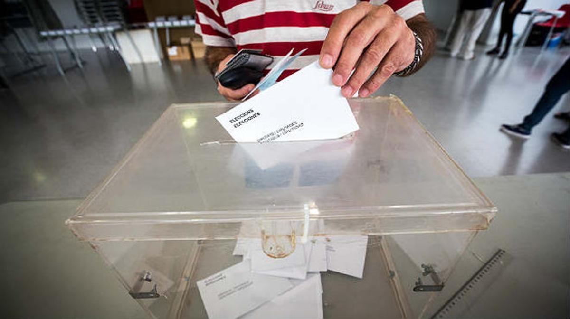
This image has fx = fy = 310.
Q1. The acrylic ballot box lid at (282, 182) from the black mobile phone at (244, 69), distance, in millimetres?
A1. roughly 187 mm

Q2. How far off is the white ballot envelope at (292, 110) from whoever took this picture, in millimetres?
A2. roughly 434 mm

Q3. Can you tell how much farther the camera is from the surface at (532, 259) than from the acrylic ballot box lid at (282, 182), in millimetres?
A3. roughly 94 mm

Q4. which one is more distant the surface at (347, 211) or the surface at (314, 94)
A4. the surface at (314, 94)

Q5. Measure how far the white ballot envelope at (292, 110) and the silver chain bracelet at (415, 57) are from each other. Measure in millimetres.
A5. roughly 218 mm

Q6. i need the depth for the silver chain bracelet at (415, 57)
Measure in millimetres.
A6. roughly 482 mm

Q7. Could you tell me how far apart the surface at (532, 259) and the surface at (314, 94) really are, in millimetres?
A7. roughly 464 mm

